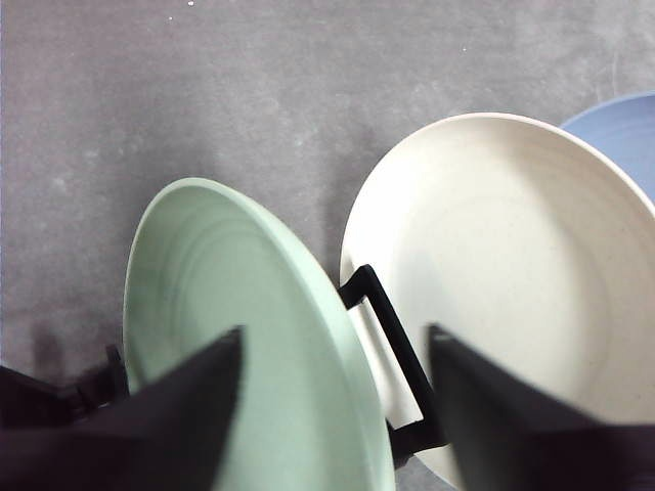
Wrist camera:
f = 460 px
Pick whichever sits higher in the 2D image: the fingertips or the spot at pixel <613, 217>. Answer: the spot at pixel <613, 217>
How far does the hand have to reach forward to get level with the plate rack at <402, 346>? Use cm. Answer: roughly 11.6 centimetres
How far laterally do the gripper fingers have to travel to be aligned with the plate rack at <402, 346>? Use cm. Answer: right: 3.9 centimetres
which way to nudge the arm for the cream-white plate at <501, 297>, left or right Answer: right
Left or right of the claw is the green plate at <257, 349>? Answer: left
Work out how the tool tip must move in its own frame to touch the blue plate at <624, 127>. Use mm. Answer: right: 199 millimetres; up: 36 millimetres; forward: 215 millimetres
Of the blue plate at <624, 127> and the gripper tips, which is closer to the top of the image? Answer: the blue plate at <624, 127>
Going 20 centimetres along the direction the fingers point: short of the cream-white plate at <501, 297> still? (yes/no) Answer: no
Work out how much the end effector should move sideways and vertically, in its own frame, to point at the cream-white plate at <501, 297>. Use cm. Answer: right: 8.9 centimetres; down: 4.1 centimetres
